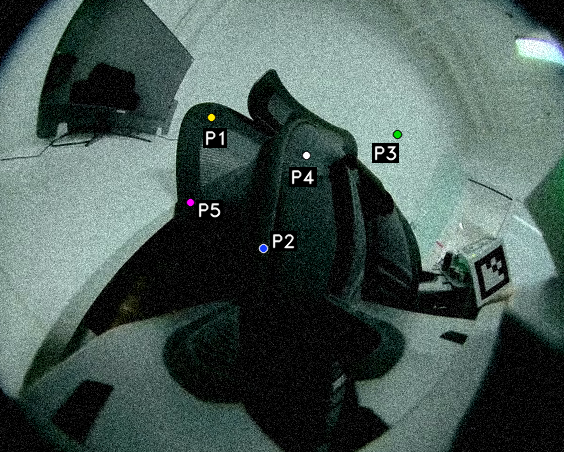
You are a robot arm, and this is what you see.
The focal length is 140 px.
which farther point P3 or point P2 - point P3
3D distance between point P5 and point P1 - 15.8cm
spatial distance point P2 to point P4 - 7.4cm
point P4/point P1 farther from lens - point P1
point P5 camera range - 19.3cm
